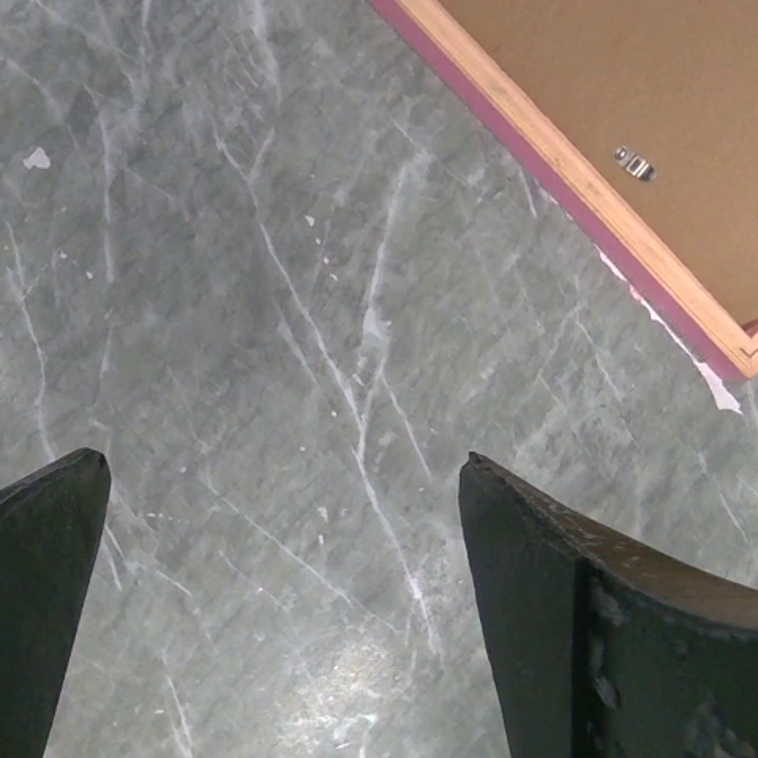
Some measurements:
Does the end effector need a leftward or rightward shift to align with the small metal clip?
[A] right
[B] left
A
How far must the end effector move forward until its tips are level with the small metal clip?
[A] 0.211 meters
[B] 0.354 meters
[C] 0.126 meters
A
